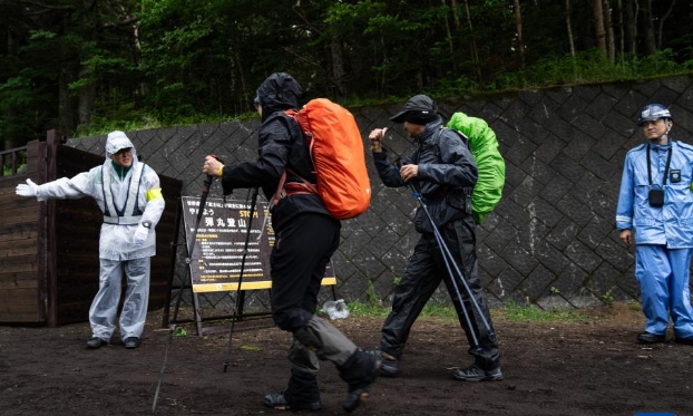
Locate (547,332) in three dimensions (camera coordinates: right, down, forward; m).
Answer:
(2.11, 1.31, 6.39)

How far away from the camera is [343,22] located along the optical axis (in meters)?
9.23

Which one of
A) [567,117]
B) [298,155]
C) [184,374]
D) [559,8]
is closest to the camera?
[298,155]

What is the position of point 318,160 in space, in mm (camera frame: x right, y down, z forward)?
(-155, -262, 3340)

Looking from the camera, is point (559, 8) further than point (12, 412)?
Yes

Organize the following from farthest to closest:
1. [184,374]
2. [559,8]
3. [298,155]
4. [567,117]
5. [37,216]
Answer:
[559,8] > [567,117] > [37,216] > [184,374] > [298,155]

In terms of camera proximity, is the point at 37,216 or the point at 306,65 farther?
the point at 306,65

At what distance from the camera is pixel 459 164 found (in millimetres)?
4266

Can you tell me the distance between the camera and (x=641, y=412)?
11.2 feet

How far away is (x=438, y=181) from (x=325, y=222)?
1.20m

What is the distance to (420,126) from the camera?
4688mm

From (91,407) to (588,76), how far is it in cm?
788

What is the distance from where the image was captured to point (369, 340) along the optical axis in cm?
618

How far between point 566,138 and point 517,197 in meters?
1.06

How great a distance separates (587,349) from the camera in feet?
18.0

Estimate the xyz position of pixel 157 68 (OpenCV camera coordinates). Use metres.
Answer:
(-3.68, -2.71, 11.90)

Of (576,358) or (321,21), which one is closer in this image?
(576,358)

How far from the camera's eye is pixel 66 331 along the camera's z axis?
6820 mm

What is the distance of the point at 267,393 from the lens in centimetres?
391

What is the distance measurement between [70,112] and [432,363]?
12792 mm

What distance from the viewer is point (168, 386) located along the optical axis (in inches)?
161

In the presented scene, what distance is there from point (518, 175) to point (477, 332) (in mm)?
4583

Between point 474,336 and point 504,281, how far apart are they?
13.4ft
